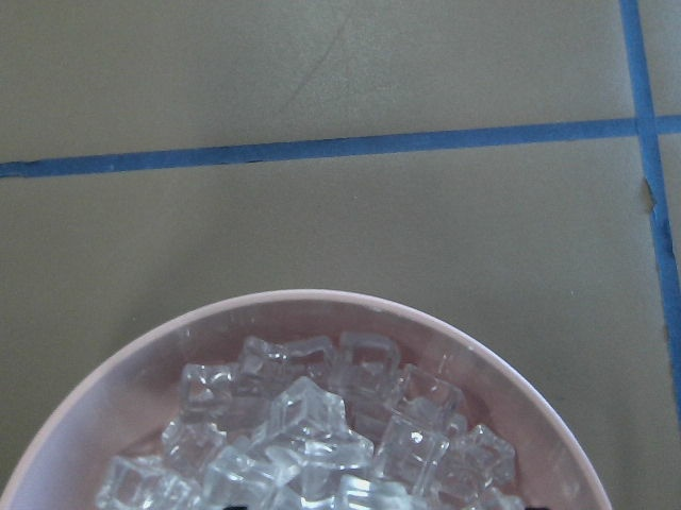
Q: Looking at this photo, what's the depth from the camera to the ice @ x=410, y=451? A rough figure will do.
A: about 19cm
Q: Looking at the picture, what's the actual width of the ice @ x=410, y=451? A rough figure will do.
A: about 2cm
